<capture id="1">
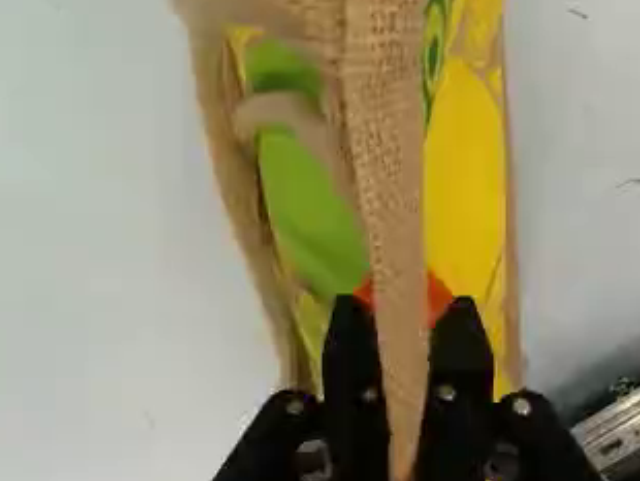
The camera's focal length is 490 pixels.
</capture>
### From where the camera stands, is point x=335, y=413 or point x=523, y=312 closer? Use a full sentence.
Of point x=335, y=413 and point x=523, y=312, the shallower in depth is point x=335, y=413.

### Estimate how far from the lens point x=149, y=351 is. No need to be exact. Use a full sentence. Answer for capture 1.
Measured from the camera, point x=149, y=351 is 50 centimeters away.

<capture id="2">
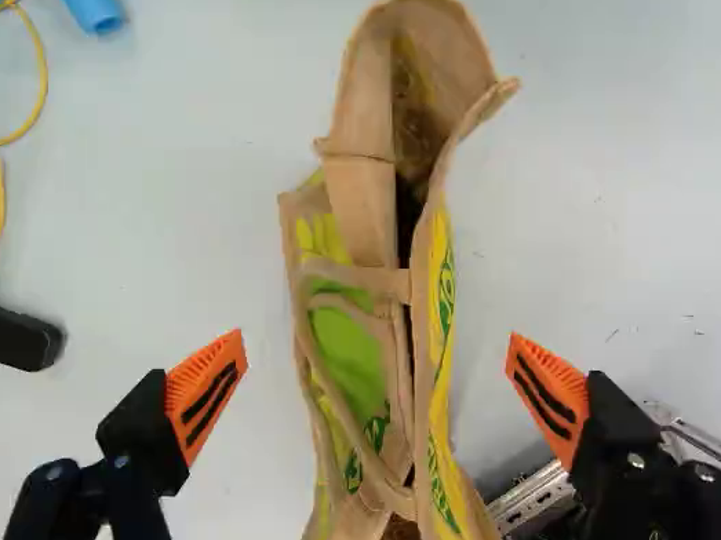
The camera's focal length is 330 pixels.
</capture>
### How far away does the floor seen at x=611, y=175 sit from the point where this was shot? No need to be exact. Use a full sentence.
The depth of the floor seen at x=611, y=175 is 50 centimeters.

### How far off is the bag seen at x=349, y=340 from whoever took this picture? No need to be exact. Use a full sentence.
In camera coordinates, the bag seen at x=349, y=340 has a depth of 38 centimeters.

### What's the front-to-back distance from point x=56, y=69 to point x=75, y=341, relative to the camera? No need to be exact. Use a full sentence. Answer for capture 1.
Taking point x=56, y=69 as the reference, point x=75, y=341 is farther away by 10 centimeters.

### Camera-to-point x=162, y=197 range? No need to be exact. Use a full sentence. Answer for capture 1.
Relative to the camera, point x=162, y=197 sits at a depth of 44 centimeters.

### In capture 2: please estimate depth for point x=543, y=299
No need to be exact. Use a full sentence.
The photo places point x=543, y=299 at a depth of 51 centimeters.

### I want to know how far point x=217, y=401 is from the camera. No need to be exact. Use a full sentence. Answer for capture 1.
The photo places point x=217, y=401 at a depth of 52 centimeters.

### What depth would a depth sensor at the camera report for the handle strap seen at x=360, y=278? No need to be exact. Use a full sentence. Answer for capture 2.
The distance from the camera to the handle strap seen at x=360, y=278 is 23 centimeters.

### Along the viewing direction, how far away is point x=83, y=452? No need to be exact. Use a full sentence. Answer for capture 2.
From the look of it, point x=83, y=452 is 52 centimeters from the camera.

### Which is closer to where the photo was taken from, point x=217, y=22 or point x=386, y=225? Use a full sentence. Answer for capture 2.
Out of point x=217, y=22 and point x=386, y=225, closest to the camera is point x=386, y=225.

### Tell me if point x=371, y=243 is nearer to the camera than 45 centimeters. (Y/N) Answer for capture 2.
Y

